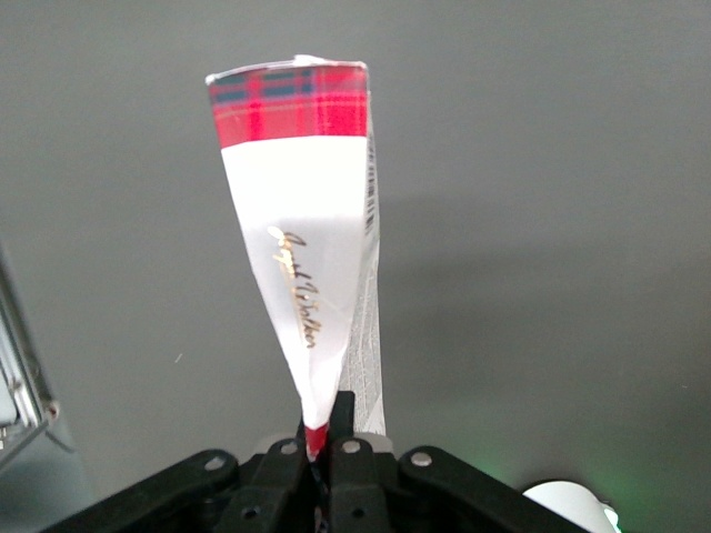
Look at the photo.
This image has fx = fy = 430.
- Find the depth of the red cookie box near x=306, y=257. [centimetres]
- Around 11.7 centimetres.
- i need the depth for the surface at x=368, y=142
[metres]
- Depth: 0.126 metres.
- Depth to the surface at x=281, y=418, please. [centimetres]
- Around 60.1 centimetres.
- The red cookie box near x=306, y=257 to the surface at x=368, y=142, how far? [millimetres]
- Roughly 39 millimetres.
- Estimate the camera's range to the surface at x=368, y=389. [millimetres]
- Estimated at 180 millimetres.
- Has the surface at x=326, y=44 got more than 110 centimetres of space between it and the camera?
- No
